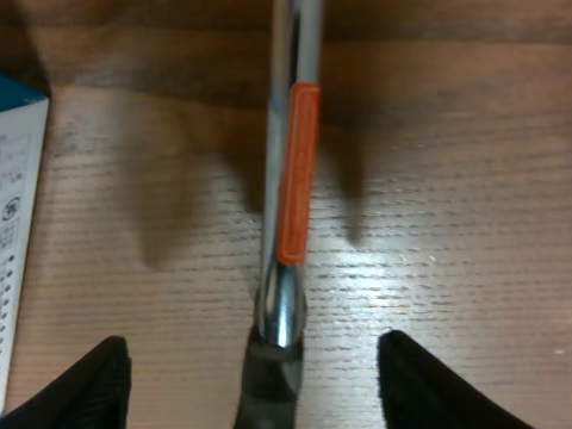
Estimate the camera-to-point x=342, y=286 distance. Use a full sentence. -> The camera sees point x=342, y=286 at a depth of 121 mm.
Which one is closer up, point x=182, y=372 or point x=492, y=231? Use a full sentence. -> In the comparison between point x=182, y=372 and point x=492, y=231, the closer to the camera is point x=492, y=231.
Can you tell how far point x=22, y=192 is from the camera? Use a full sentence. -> The estimated depth of point x=22, y=192 from the camera is 97 mm.
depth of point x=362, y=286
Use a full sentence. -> Relative to the camera, point x=362, y=286 sits at a depth of 121 mm.
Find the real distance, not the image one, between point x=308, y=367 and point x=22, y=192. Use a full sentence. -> The Euclidean distance from point x=308, y=367 to point x=22, y=192 measures 105 mm.
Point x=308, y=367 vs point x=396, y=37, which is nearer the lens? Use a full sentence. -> Of point x=396, y=37 and point x=308, y=367, the one nearer the lens is point x=396, y=37.
